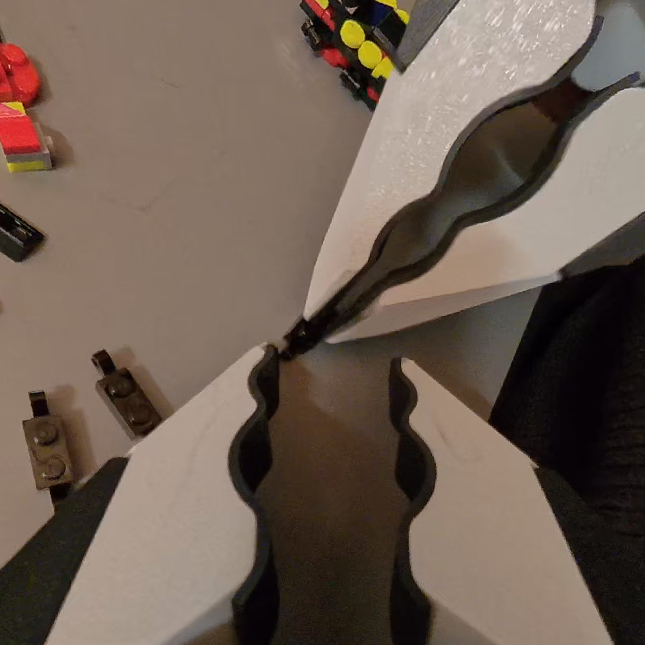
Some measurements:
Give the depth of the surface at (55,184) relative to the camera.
Around 14.6 cm.
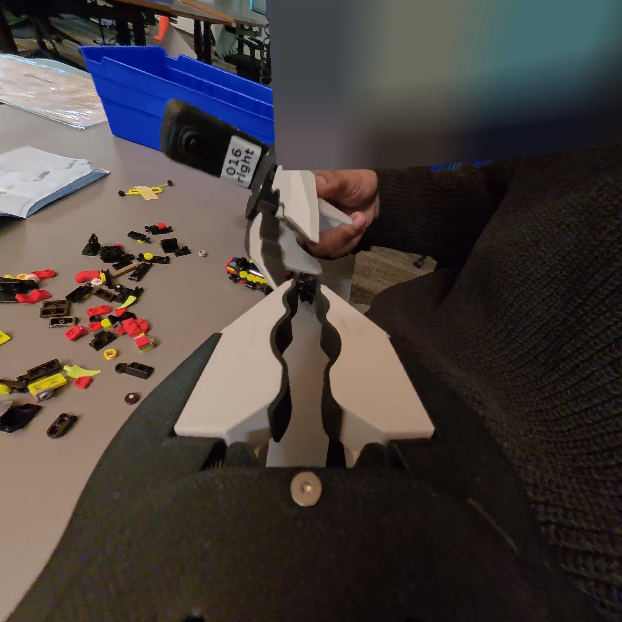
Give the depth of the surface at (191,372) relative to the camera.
Around 8.0 cm.
